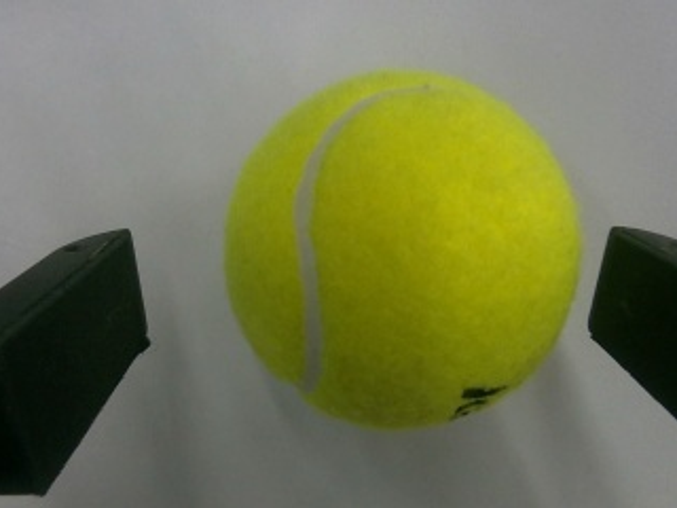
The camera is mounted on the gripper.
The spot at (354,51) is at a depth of 13 cm.
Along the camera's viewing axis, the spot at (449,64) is 13 cm out.
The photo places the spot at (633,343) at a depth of 8 cm.
